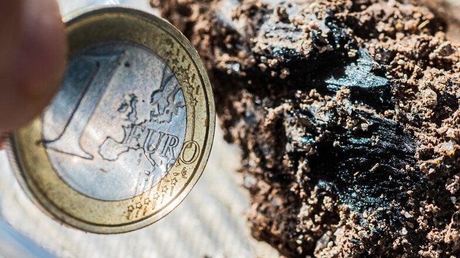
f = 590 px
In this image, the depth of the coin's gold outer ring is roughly 63 mm.
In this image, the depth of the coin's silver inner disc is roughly 60 mm.
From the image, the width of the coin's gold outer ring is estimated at 23 mm.
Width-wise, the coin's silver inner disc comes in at 16 mm.
